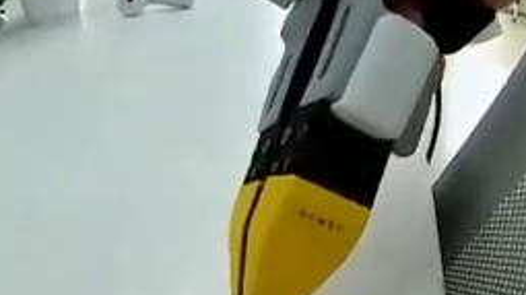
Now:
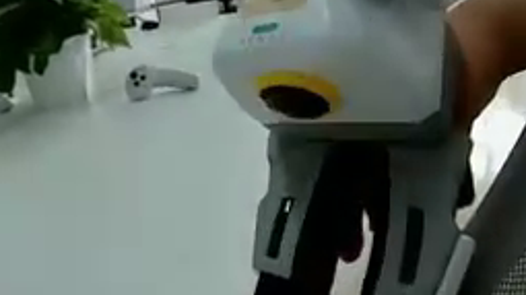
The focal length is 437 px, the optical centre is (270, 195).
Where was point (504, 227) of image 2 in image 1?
[505, 143]
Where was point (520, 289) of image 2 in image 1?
[522, 207]
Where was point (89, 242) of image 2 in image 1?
[64, 138]
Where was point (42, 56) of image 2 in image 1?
out of view
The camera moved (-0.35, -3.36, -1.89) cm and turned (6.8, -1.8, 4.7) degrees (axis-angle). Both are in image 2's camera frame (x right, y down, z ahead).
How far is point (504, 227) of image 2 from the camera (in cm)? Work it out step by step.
Match in image 1: (505, 143)
Lens distortion: too large to triangulate
Estimated depth ≈ 23.6 cm
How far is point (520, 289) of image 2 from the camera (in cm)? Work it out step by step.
Match in image 1: (522, 207)
Lens distortion: too large to triangulate
Estimated depth ≈ 20.5 cm
